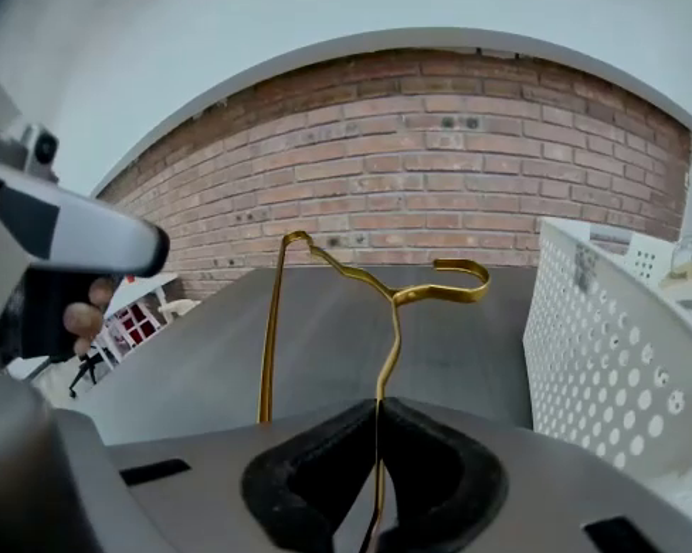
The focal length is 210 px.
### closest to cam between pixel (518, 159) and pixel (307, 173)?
pixel (518, 159)

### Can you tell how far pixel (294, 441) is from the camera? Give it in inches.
2.4

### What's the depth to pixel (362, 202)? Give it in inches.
26.7

